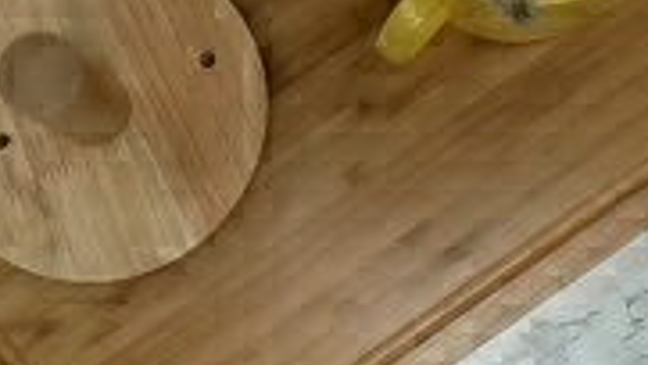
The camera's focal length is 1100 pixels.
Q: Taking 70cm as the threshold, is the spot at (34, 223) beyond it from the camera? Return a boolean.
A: False
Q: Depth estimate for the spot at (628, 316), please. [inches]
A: 18.0in
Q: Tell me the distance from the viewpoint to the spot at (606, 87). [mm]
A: 462mm
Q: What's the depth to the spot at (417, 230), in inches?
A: 18.2in
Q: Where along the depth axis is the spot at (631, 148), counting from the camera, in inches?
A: 18.1in
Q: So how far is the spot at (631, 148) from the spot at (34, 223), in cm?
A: 24.8cm
